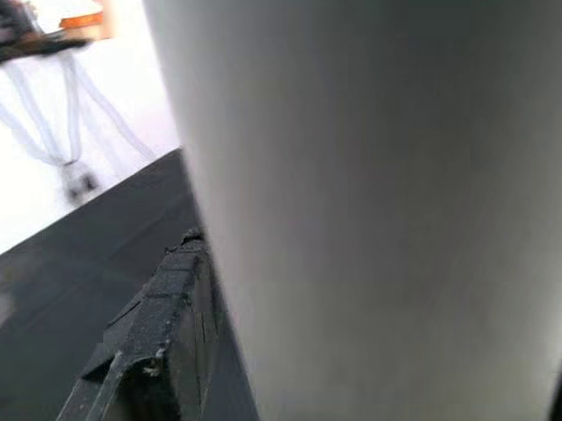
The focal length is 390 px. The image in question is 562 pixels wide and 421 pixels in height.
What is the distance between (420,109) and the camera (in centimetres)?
4.2

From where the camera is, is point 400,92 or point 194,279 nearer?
point 400,92

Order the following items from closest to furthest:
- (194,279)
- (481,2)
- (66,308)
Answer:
(481,2) → (194,279) → (66,308)

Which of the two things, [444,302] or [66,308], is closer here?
[444,302]

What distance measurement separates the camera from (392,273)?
47mm

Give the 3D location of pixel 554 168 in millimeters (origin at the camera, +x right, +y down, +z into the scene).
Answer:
(32, -5, 43)

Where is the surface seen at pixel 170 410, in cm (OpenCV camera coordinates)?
(-1.8, 3.3, 6.4)

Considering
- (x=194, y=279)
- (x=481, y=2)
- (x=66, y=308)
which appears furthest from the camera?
(x=66, y=308)

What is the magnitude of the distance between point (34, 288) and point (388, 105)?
448 mm

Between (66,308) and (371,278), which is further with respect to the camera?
(66,308)

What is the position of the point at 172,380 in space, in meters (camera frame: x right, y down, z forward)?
(-0.017, 0.027, 0.063)

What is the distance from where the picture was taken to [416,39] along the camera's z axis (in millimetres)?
41

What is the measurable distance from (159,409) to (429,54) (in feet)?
0.212

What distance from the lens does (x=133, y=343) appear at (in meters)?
0.063

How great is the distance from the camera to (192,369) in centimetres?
6.9

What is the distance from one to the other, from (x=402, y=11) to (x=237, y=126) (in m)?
0.023

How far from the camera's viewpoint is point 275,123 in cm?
4.6

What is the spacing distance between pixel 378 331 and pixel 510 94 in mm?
33

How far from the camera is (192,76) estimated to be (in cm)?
4.8

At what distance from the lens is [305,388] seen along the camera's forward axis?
0.060m

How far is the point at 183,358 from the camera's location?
0.216ft

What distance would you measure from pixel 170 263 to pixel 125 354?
0.085ft

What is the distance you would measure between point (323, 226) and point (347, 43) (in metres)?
0.022
